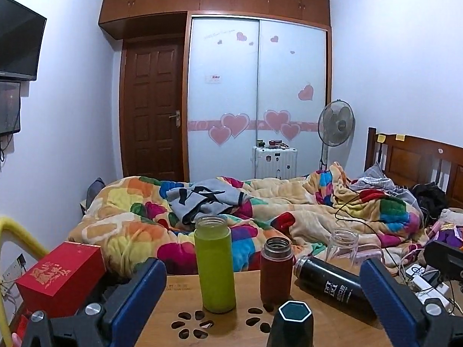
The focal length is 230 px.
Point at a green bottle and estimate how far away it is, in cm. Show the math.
Position in the image: (211, 235)
Endpoints: (197, 265), (232, 262)
Span in pixels = sqrt((232 - 197)**2 + (265 - 262)**2) = 35 px
Actual span ~ 5.9 cm
Distance = focal length * actual span / span in pixels = 230 * 5.9 / 35 = 38.8 cm
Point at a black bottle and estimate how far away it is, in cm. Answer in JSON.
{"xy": [321, 277], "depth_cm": 43.8}
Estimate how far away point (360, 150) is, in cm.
201.0
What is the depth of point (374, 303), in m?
0.097
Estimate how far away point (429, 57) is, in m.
1.063
